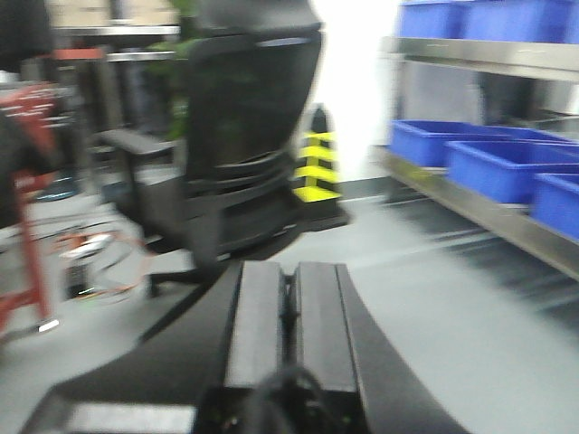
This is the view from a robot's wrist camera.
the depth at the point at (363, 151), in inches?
Roughly 101.3 in.

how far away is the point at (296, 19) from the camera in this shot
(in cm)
I'd estimate 115.6 cm.

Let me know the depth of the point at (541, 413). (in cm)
Looks like 117.9 cm.

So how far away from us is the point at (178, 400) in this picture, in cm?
Approximately 6.4 cm.

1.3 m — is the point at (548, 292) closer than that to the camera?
No

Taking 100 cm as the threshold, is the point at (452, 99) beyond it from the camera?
Yes

